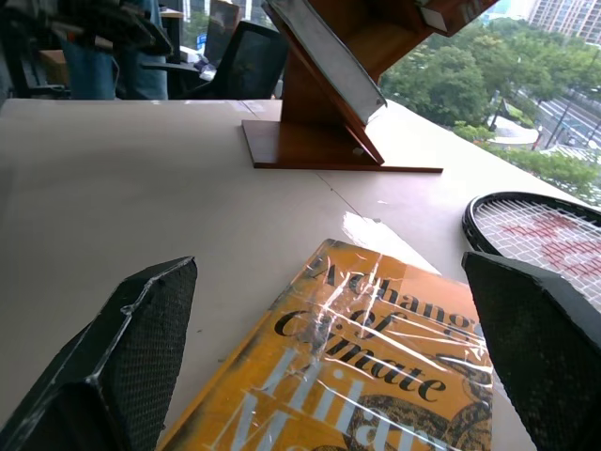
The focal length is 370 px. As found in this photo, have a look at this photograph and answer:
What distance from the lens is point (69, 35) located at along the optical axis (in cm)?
33.5

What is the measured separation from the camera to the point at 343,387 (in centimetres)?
20.0

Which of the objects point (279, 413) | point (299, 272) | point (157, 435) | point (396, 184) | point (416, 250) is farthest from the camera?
point (396, 184)

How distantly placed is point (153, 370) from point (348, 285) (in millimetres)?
211

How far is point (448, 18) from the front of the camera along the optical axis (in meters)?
0.37

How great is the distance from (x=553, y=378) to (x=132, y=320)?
77 mm

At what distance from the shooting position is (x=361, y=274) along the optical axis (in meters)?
0.28

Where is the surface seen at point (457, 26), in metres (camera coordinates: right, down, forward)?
(0.165, -0.202, 0.372)

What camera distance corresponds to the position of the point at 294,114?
0.59m

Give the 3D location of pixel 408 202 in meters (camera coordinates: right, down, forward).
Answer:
(0.135, -0.027, 0.441)

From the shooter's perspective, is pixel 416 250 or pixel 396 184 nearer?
pixel 416 250

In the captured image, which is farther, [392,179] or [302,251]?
[392,179]

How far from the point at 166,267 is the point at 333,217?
0.32 metres

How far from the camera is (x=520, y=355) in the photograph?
76 mm

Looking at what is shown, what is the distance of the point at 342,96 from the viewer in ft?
1.42

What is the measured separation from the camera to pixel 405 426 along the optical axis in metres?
0.18

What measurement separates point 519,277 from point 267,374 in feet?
0.51

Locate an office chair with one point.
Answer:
[249, 56]
